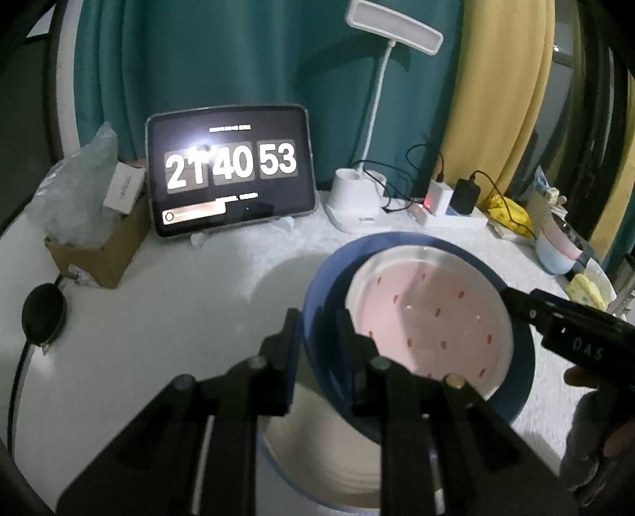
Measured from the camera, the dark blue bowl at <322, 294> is 0.14 metres away.
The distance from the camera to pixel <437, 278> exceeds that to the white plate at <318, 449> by 0.04 metres.
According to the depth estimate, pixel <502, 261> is 0.37 metres from the camera.
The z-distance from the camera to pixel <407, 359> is 0.16 metres.
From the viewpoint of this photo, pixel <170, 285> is 0.25 metres away.
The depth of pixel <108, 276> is 0.21 metres.
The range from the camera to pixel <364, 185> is 0.37 metres.
